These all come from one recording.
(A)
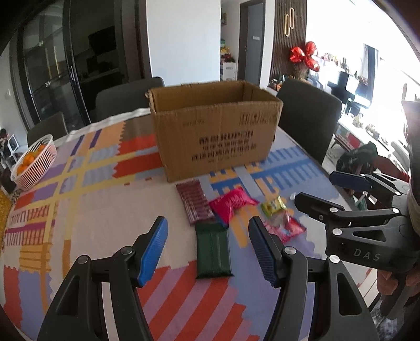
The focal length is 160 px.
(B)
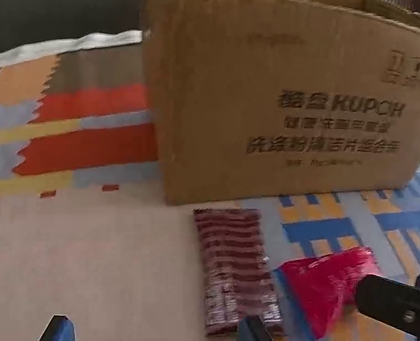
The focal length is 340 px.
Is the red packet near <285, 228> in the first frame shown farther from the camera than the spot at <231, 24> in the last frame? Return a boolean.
true
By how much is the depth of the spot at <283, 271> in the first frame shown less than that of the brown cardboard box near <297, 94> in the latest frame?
13 cm
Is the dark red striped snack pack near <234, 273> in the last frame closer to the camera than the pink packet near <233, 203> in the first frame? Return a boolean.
true
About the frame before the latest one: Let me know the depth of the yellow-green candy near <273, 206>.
27 cm
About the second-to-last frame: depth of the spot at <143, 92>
66 cm
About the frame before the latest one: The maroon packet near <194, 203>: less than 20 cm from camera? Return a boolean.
false
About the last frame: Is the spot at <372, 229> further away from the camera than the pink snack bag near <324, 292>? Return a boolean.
true
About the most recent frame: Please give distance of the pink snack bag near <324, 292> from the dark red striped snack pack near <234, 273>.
6 cm
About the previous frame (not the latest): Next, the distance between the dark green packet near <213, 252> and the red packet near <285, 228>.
12 cm
